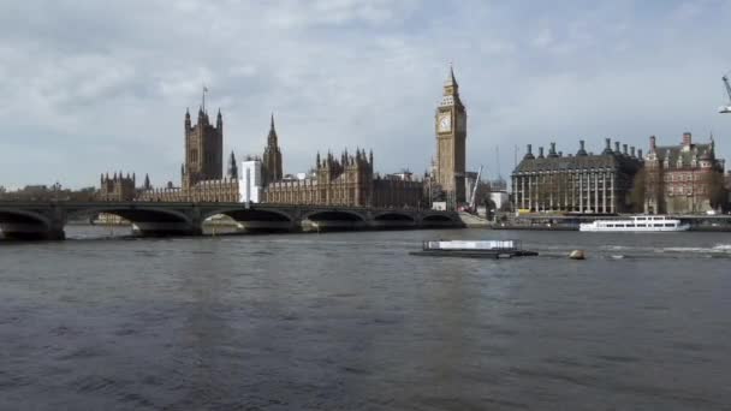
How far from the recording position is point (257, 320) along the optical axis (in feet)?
79.8

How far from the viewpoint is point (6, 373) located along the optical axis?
669 inches

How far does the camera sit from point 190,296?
99.9ft

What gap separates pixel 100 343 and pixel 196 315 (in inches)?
201

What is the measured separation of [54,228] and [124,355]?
6228 centimetres

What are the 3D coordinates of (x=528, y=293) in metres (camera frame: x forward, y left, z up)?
(30.91, -6.69, -3.63)

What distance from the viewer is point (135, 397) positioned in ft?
49.8

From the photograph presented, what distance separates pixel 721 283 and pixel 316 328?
21.0 meters

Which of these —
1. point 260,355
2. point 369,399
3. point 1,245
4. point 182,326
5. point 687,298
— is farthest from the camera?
point 1,245

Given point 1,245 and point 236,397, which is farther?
point 1,245

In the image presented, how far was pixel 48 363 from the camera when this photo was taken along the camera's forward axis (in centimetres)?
1798

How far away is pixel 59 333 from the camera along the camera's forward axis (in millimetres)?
21703

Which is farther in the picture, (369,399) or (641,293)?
(641,293)

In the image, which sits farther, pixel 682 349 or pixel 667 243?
pixel 667 243

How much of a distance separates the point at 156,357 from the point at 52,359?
2486mm

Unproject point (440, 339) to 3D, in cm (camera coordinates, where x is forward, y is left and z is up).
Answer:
(2100, -210, -374)

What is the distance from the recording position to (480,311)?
26094 millimetres

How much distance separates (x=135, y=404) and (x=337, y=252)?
44.0m

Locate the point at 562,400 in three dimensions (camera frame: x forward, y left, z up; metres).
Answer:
(14.82, -3.87, -3.85)

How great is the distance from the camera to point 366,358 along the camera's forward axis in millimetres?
18359

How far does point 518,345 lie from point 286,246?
1911 inches

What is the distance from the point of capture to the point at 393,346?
19891 millimetres

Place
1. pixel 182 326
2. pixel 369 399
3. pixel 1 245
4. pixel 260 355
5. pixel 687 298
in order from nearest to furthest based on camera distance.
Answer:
pixel 369 399 < pixel 260 355 < pixel 182 326 < pixel 687 298 < pixel 1 245
